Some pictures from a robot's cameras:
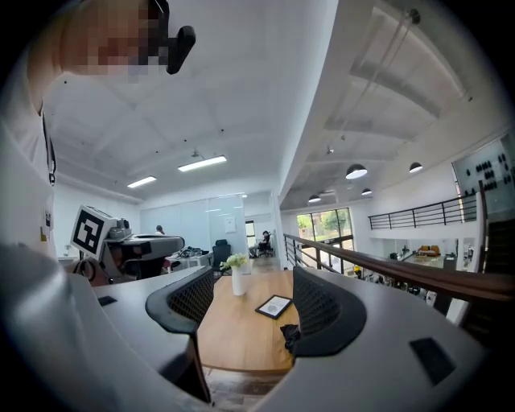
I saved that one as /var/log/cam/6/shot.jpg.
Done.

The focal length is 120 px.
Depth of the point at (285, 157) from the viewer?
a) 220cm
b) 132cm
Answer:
a) 220cm
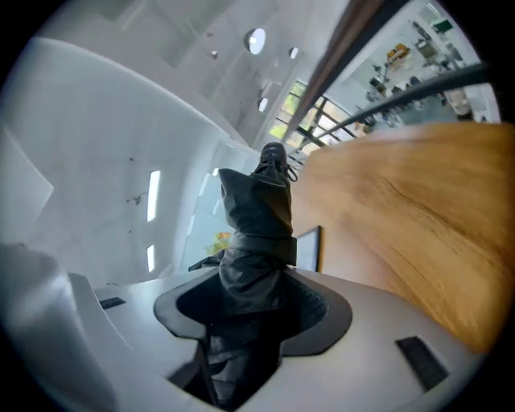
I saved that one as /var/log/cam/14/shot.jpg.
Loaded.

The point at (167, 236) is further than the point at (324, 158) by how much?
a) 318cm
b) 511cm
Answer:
a) 318cm
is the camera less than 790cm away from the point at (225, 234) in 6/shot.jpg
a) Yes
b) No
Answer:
a) Yes
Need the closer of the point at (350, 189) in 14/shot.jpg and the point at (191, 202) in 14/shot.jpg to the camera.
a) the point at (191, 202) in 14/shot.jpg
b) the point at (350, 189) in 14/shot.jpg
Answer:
b) the point at (350, 189) in 14/shot.jpg
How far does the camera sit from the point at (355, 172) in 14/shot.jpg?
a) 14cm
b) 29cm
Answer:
b) 29cm
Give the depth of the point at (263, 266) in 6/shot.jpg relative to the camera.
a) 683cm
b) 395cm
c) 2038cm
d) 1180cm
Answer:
b) 395cm
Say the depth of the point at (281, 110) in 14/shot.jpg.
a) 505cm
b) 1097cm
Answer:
a) 505cm
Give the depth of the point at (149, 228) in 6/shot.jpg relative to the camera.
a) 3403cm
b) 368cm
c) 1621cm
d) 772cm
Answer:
b) 368cm
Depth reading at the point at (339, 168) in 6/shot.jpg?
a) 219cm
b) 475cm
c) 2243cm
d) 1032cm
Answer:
b) 475cm
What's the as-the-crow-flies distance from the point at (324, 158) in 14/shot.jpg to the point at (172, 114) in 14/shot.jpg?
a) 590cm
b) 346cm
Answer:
b) 346cm
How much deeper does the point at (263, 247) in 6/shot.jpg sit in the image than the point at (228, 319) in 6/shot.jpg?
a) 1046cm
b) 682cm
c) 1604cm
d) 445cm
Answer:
d) 445cm
